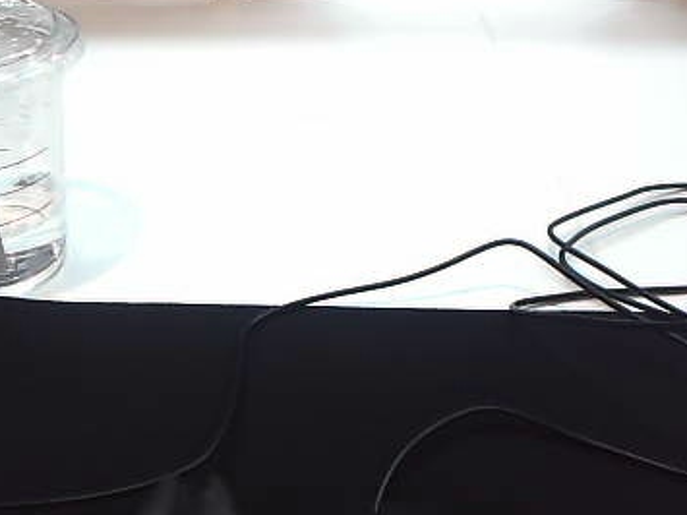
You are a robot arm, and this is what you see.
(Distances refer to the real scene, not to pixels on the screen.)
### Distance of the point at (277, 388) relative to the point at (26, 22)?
approximately 0.173 metres

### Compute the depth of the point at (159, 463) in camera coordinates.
approximately 0.287 metres

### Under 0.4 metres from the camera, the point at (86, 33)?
no

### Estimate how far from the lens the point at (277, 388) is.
approximately 0.318 metres

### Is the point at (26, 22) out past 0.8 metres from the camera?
no

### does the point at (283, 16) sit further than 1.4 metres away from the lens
no

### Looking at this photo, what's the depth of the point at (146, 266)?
approximately 0.388 metres

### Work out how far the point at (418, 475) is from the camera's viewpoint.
approximately 0.287 metres

